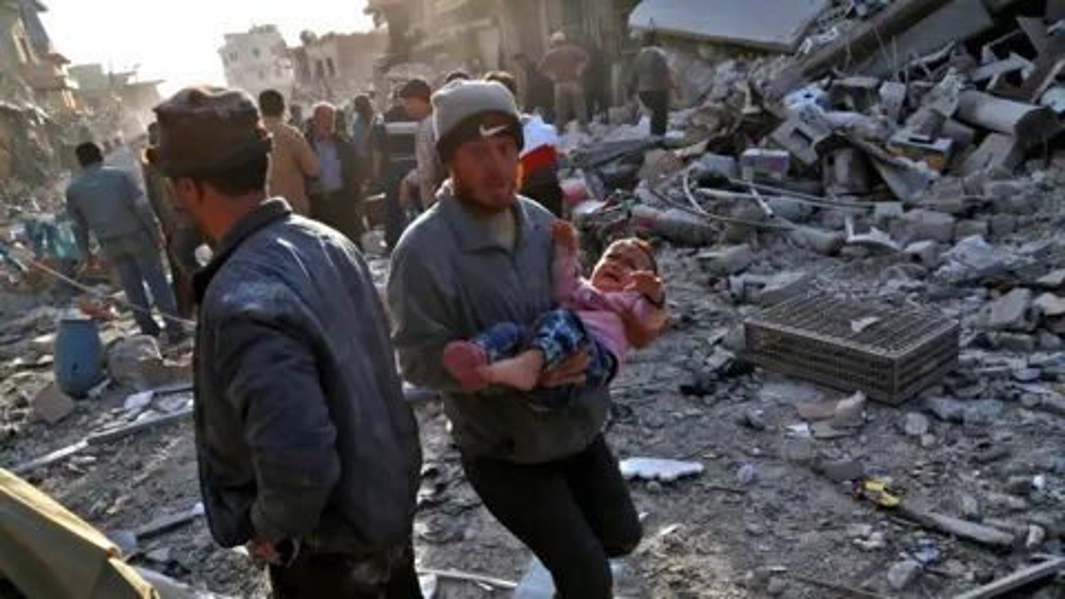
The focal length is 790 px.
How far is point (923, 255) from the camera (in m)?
6.58
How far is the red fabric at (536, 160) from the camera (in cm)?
534.2
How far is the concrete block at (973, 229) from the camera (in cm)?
698.0
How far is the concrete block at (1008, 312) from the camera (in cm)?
525.8
